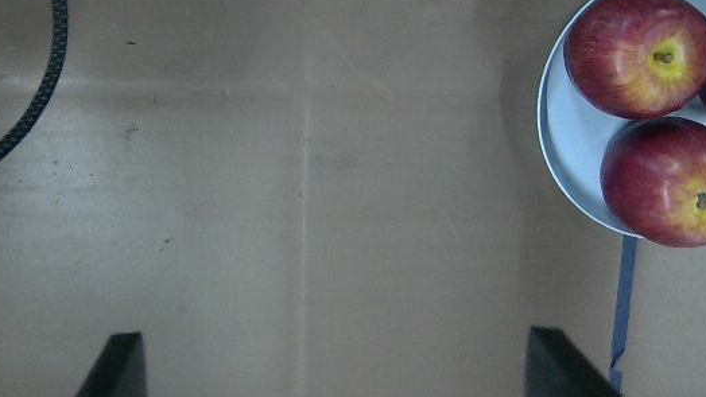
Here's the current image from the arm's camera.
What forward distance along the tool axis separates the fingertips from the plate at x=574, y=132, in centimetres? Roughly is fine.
27 centimetres
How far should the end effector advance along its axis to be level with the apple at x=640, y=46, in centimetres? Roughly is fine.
20 centimetres
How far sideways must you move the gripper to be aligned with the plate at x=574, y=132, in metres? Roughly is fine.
0.18 metres right
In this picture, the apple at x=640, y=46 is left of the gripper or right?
right
